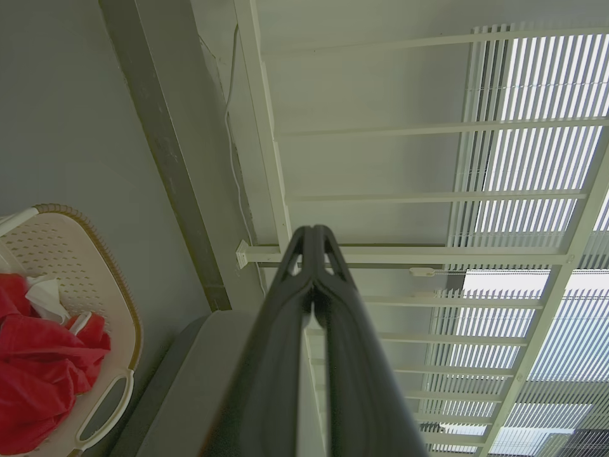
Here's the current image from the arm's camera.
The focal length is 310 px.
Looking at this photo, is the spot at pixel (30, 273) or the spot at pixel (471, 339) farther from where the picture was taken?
the spot at pixel (471, 339)
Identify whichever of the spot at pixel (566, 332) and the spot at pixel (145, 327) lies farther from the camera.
the spot at pixel (566, 332)
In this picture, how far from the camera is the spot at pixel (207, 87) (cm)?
81.3 cm
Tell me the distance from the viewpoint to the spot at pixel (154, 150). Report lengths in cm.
68.9 cm
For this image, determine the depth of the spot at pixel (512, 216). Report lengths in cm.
89.6 cm
